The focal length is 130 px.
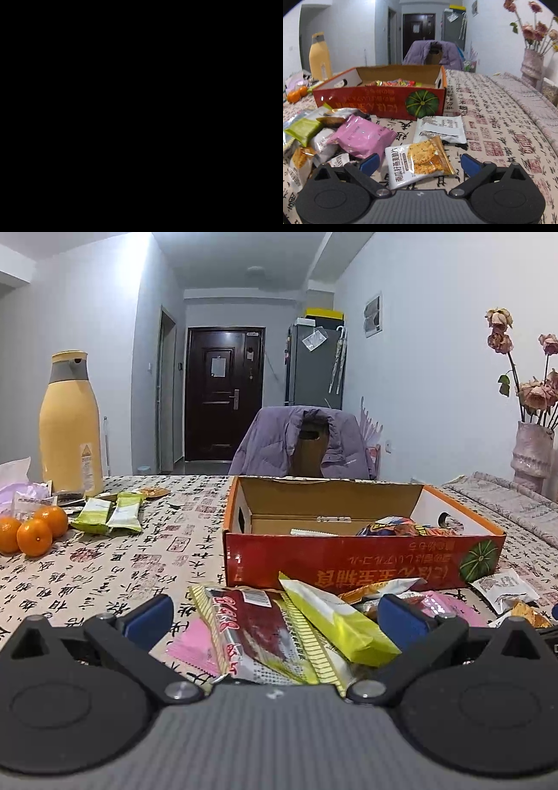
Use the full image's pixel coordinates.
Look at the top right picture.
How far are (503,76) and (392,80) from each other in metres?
0.642

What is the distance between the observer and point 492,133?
8.47 inches

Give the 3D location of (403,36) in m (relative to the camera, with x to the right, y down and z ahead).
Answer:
(-0.608, -3.169, 3.810)

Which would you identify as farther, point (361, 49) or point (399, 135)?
point (361, 49)

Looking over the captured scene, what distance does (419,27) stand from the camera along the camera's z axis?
3.593m

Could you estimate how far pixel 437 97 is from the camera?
0.207 metres

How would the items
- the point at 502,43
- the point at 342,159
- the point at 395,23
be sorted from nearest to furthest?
the point at 342,159 → the point at 502,43 → the point at 395,23

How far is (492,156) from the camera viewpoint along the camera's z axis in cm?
17.2

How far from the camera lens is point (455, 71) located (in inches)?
25.12

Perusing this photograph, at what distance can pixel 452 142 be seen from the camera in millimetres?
187

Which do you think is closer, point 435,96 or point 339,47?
point 435,96

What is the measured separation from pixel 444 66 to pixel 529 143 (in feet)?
3.495

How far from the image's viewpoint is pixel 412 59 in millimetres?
1113

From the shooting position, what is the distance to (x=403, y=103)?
0.730ft

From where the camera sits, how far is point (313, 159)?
121 millimetres

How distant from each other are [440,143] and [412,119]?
0.290 feet

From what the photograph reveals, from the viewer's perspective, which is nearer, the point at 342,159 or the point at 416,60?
the point at 342,159

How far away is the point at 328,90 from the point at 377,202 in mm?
274

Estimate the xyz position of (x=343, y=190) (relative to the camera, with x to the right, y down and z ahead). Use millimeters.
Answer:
(-40, 33, 50)

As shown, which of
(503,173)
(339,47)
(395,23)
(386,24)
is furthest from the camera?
(395,23)

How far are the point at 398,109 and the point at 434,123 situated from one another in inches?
2.79

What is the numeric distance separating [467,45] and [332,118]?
283.8 centimetres

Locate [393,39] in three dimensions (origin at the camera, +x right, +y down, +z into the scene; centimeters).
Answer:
(-83.6, -259.8, 322.7)
